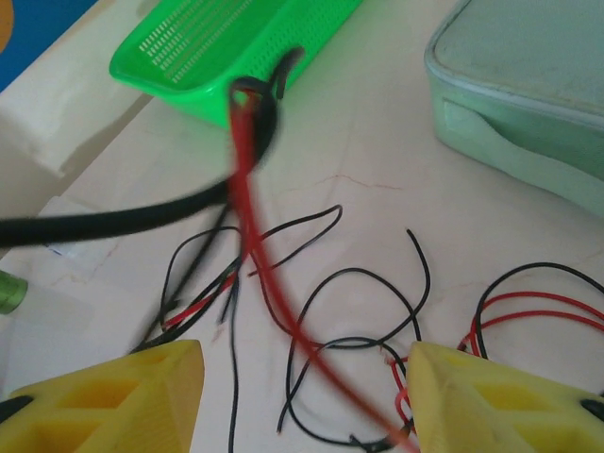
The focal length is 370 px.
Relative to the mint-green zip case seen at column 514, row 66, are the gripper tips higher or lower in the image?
lower
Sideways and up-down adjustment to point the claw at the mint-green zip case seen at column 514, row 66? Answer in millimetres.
right 137, then up 58
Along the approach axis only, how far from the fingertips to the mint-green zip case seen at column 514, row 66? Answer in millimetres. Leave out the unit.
195
